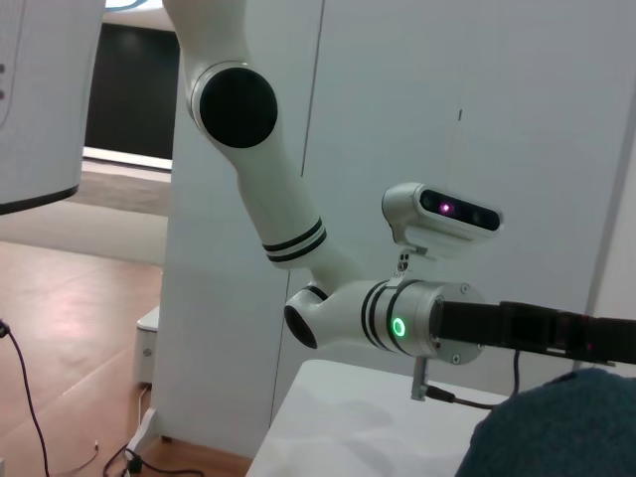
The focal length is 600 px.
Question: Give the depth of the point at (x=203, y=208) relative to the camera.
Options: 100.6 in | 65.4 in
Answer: 65.4 in

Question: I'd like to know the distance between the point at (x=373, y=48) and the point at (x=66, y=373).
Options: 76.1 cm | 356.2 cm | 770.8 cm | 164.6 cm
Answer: 164.6 cm

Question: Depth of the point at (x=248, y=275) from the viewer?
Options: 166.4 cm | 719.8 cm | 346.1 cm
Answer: 166.4 cm

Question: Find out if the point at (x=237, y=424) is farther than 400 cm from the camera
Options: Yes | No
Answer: No

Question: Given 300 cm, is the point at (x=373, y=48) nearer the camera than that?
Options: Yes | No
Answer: Yes

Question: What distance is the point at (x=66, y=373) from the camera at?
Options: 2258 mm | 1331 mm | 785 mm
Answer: 2258 mm

